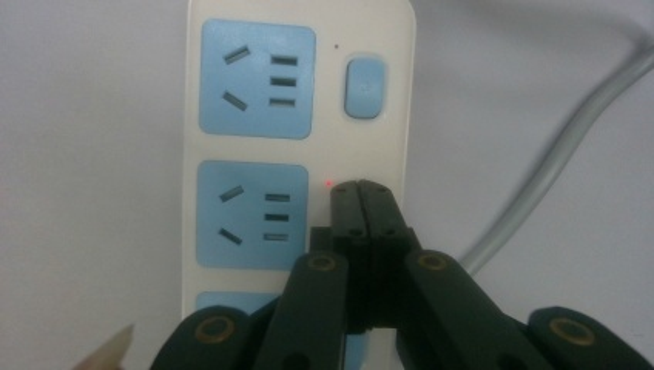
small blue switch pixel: (366, 85)
